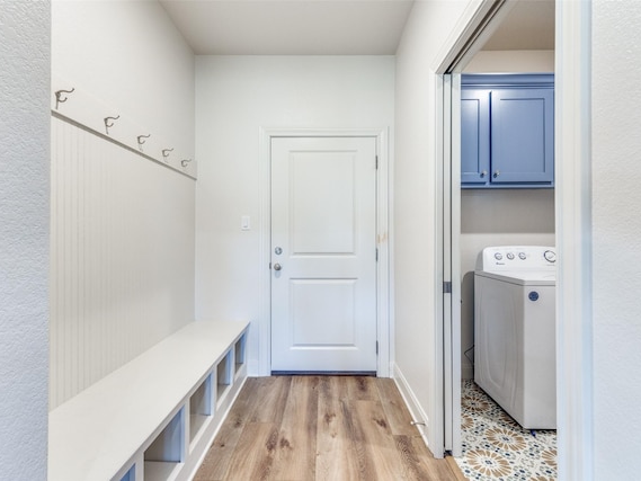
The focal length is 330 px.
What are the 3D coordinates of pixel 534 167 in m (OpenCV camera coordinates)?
(1.51, -0.52, 2.38)

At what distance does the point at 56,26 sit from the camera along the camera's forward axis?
1.26m

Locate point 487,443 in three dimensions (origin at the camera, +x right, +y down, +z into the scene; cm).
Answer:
(88, 108, 177)

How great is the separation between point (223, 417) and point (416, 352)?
123 cm

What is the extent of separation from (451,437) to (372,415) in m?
0.52

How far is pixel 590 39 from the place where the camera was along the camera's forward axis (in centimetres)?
70

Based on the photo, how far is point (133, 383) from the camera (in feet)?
4.96

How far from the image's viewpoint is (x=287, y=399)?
2246 mm

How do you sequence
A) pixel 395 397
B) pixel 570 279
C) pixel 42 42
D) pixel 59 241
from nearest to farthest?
pixel 42 42 → pixel 570 279 → pixel 59 241 → pixel 395 397

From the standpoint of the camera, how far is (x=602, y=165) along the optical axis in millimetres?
675

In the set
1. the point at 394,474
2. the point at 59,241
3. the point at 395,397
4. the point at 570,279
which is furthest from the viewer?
the point at 395,397

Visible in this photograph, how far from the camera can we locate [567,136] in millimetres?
747

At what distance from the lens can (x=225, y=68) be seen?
2.70m

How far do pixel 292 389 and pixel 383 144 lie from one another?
2015mm

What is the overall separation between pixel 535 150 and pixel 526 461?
1.93 meters

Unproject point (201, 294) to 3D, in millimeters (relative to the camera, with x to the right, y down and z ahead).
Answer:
(-991, 446, 2690)

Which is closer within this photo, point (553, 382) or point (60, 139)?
point (60, 139)

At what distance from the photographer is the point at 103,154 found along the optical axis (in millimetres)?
1548

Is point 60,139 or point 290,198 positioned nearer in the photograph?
point 60,139

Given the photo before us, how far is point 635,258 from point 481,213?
2.14 meters

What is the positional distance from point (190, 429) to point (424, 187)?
1.77 m

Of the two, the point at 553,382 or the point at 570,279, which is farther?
the point at 553,382

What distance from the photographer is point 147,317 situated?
1961 millimetres
